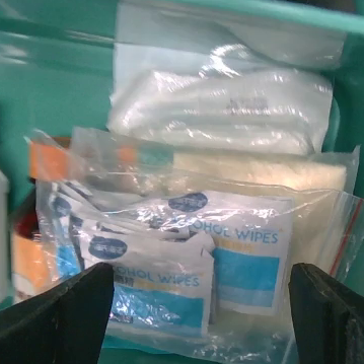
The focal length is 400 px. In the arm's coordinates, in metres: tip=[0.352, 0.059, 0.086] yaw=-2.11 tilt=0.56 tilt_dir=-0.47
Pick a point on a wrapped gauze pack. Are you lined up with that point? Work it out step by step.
Wrapped gauze pack: pixel (222, 100)
Where the gripper would land: (200, 270)
Offset right in the image: about 0.006 m
Offset up in the image: about 0.060 m
Image right, in the arm's axes = (cos(yaw), sin(yaw)) = (cos(-2.11), sin(-2.11)) = (-0.513, -0.858)
Image up, in the arm's axes = (-sin(yaw), cos(yaw)) = (0.858, -0.513)
Move = offset right * image right + offset up * image up = 0.006 * (-0.513, -0.858) + 0.060 * (0.858, -0.513) = (0.048, -0.036) m
Target = tip + move = (0.352, 0.059) + (0.048, -0.036) = (0.400, 0.023) m
Length of the move = sqrt(0.048^2 + (-0.036)^2) = 0.060 m
Lined up (within 0.02 m)? 0.060 >= 0.02, so no
